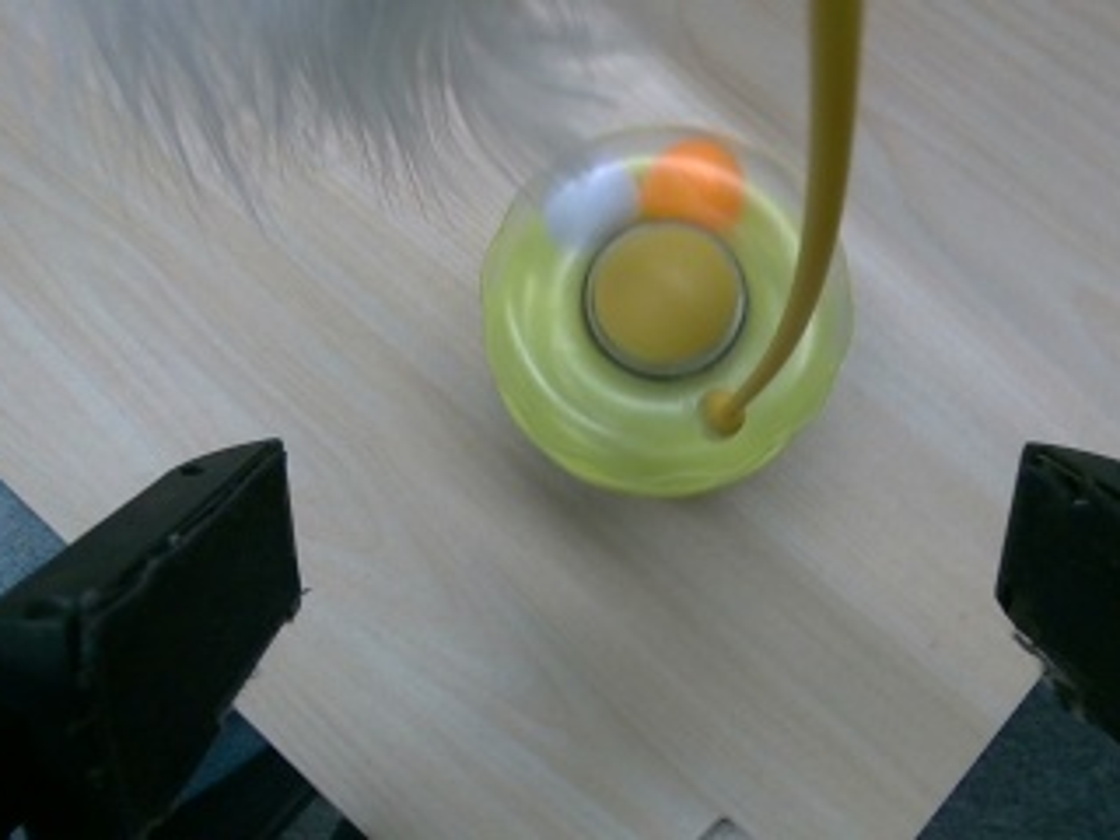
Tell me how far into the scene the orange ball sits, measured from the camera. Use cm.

17.4 centimetres

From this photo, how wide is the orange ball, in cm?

2.3 centimetres

